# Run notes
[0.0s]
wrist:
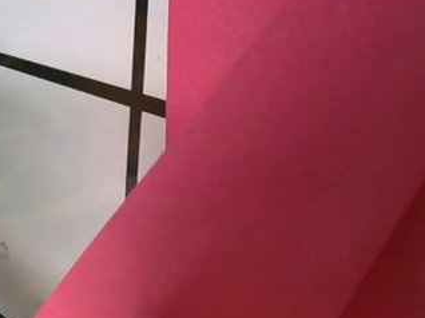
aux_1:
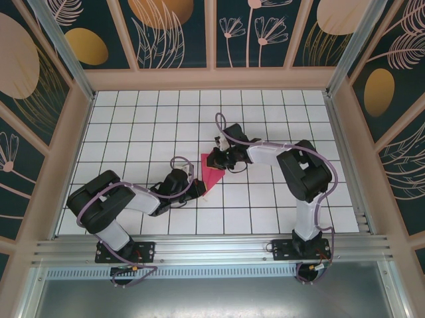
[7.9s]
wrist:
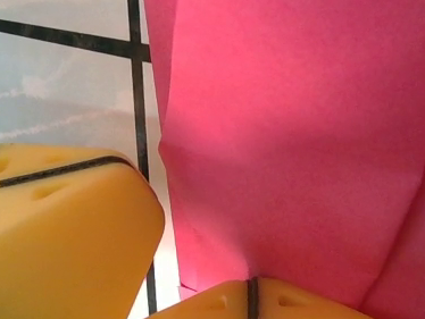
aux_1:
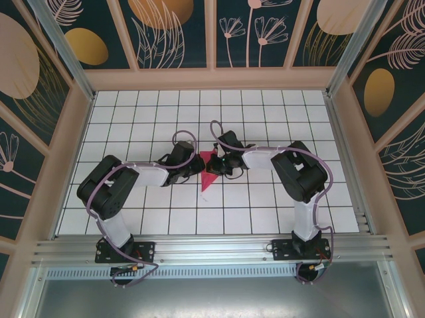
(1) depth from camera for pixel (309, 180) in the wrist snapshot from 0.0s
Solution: Approximately 7.5 centimetres.
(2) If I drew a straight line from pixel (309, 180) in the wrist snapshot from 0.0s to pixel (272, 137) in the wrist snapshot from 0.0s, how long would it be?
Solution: Somewhere around 0.8 centimetres.
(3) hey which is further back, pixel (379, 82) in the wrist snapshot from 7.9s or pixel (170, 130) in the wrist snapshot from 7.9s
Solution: My answer is pixel (170, 130) in the wrist snapshot from 7.9s.
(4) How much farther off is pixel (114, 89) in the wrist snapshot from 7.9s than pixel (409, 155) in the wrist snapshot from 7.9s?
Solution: 4.9 centimetres behind.
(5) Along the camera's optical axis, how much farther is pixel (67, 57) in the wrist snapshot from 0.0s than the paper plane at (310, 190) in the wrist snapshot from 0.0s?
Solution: Something like 5.9 centimetres.
